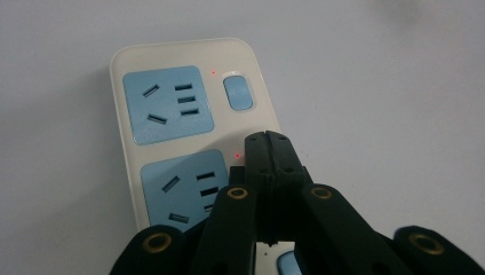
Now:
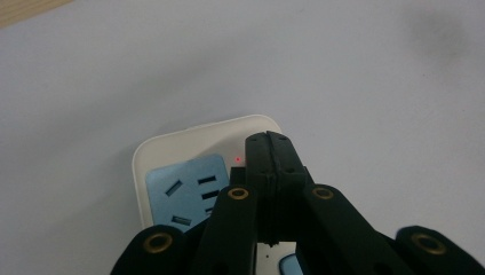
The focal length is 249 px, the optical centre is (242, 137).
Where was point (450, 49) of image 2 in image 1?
[406, 18]
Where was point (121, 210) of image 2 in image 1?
[95, 125]
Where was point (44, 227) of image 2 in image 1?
[11, 135]
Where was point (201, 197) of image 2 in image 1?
[177, 101]
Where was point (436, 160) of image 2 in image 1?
[390, 108]
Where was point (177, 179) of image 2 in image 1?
[155, 84]
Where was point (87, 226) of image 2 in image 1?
[59, 137]
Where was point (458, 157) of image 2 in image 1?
[408, 107]
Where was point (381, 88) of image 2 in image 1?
[346, 43]
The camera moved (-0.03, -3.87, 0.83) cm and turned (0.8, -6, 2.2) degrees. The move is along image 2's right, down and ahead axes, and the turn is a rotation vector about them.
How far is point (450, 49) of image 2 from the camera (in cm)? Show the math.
Same point in image 1: (406, 18)
Lens distortion: small
With the camera's turn undone = (406, 18) rotated by (-0.8, 6, -2.2) degrees = (440, 6)
Disparity in y = 6 - 49 = -43 px
Pixels from centre = 6 - 137 = -131 px
Depth = (focal length * move down - pixels from centre * move ahead) / disparity = (249 * (-3.87) - (-131) * 0.83) / (-43) = (-963.63 - (-108.73)) / (-43) = -854.9 / (-43) = 19.9 cm
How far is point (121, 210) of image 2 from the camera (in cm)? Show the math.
Same point in image 1: (95, 125)
Lens distortion: small
With the camera's turn undone = (95, 125) rotated by (-0.8, 6, -2.2) degrees = (128, 134)
Disparity in y = 134 - 210 = -76 px
Pixels from centre = 134 - 137 = -3 px
Depth = (focal length * move down - pixels from centre * move ahead) / disparity = (249 * (-3.87) - (-3) * 0.83) / (-76) = (-963.63 - (-2.49)) / (-76) = -961.14 / (-76) = 12.6 cm
